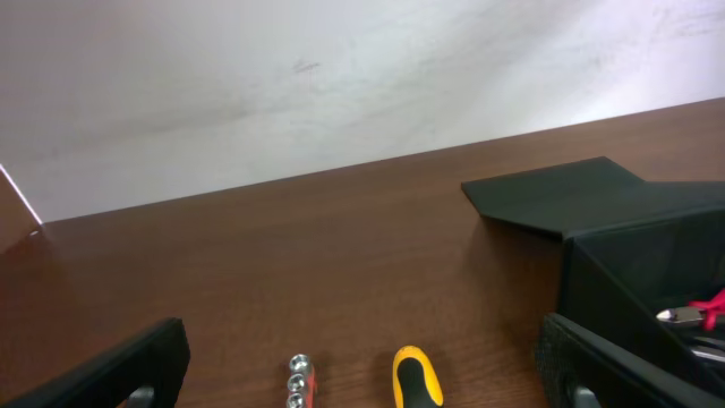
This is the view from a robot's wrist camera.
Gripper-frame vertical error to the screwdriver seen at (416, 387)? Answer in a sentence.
Measured in the wrist cam image, the screwdriver seen at (416, 387)'s vertical distance from the end effector's aim line is 13.5cm down.

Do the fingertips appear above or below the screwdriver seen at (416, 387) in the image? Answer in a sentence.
The fingertips appear above the screwdriver seen at (416, 387) in the image.

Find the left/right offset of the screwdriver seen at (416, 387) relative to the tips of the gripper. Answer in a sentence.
Relative to the jaws, the side-to-side position of the screwdriver seen at (416, 387) is 3.4cm right.

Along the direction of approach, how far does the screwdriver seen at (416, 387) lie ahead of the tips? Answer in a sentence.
The forward offset of the screwdriver seen at (416, 387) from the gripper's fingertips along the approach axis is 8.8cm.

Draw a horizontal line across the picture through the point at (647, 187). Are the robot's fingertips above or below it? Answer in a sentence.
The robot's fingertips appear below the point at (647, 187) in the picture.

